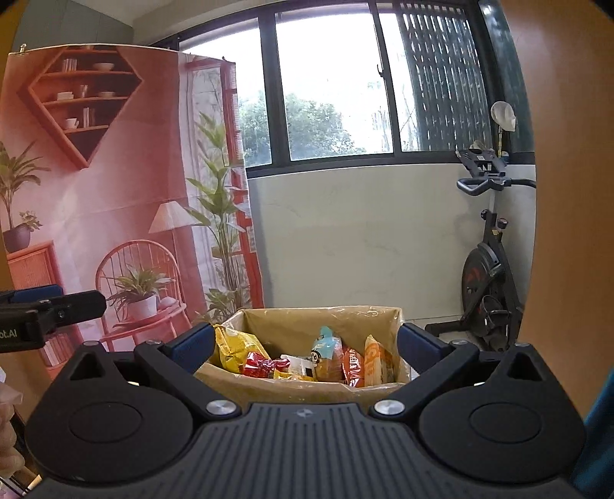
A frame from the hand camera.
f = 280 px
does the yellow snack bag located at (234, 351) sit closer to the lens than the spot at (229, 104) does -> Yes.
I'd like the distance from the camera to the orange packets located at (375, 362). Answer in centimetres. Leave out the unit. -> 38
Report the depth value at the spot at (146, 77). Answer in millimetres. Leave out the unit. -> 941
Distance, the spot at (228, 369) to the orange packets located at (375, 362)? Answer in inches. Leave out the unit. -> 8
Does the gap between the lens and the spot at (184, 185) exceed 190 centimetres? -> No.
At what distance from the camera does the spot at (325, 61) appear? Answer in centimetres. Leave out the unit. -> 157
